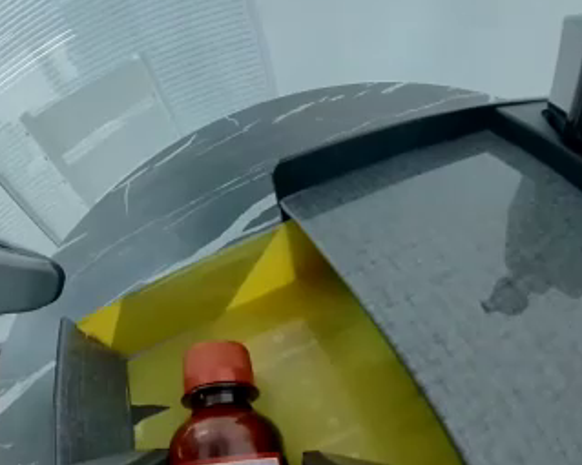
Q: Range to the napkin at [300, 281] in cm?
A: I can't tell, because I don't see any napkin.
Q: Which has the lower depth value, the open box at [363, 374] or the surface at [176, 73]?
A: The open box at [363, 374]
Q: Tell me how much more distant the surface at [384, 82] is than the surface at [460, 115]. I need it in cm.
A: 31.2 centimetres
